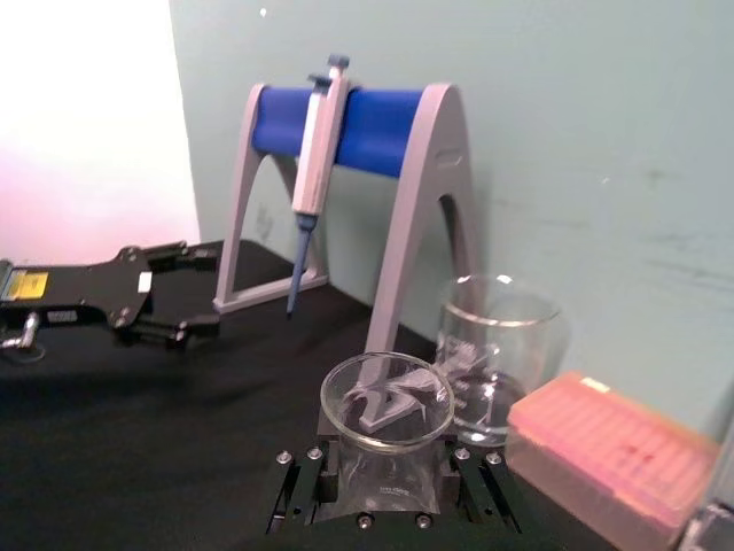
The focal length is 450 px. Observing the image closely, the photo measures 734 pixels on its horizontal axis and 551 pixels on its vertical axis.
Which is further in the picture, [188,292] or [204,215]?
[204,215]

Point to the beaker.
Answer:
(499,357)

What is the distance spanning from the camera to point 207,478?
1.087 ft

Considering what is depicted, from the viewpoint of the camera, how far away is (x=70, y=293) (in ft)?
1.08

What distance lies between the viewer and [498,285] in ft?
1.30

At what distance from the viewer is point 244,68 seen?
28.89 inches

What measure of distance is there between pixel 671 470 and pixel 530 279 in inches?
6.98

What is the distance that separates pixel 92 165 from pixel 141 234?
176 mm

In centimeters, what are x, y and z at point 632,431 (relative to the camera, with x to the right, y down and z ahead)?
(18.7, 10.8, 31.2)

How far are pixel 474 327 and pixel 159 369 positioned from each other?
0.32 m

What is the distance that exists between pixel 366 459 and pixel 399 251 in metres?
0.22

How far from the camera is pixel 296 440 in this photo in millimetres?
369

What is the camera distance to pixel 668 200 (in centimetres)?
30.5

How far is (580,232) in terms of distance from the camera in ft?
1.18

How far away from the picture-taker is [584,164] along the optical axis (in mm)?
345

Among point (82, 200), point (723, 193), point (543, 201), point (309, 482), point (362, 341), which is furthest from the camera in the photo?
point (82, 200)

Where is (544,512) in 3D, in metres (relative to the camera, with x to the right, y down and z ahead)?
(0.125, 0.165, 0.312)

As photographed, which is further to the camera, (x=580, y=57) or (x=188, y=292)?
(x=188, y=292)
